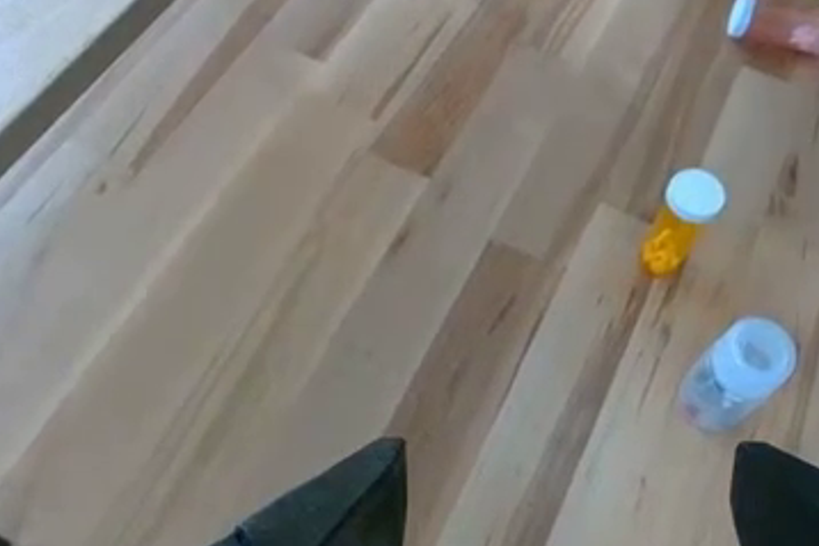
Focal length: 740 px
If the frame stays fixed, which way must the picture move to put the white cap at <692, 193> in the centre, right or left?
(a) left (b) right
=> a
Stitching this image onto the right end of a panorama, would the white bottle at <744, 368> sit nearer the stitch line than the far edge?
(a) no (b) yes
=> a
